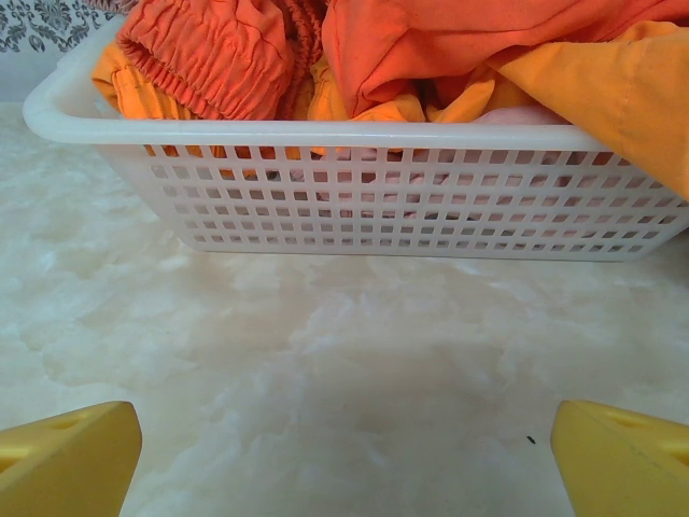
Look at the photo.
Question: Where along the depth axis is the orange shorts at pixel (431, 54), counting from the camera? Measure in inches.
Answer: The orange shorts at pixel (431, 54) are at a depth of 7.1 in.

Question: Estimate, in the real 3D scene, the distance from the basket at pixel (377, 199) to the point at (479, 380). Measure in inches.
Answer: The actual distance between the basket at pixel (377, 199) and the point at (479, 380) is close to 3.9 in.

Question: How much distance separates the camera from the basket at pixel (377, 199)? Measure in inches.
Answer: The depth at the basket at pixel (377, 199) is 7.9 in.

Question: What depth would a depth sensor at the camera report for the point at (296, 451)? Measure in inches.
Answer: The depth at the point at (296, 451) is 7.0 in.

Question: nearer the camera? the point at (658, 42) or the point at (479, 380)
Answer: In the depth comparison of the point at (658, 42) and the point at (479, 380), the closer one is the point at (658, 42).

